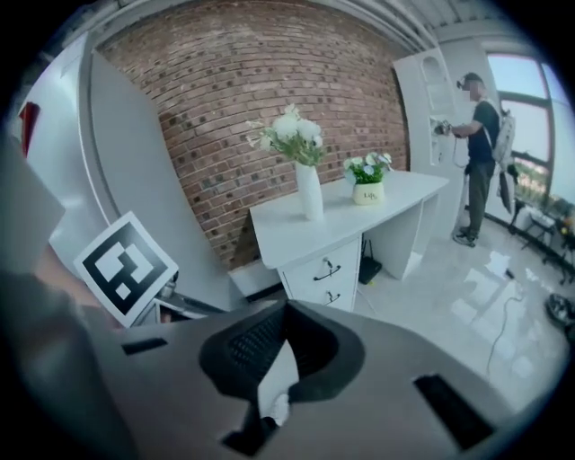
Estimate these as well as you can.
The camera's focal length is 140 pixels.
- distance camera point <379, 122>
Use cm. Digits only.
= 90.5
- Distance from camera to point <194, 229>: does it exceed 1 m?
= No
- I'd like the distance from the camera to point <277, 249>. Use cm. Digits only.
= 36.5
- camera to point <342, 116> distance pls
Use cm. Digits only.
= 78.9
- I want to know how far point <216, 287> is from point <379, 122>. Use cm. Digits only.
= 177.8
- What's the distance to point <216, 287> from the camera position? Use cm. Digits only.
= 60.4
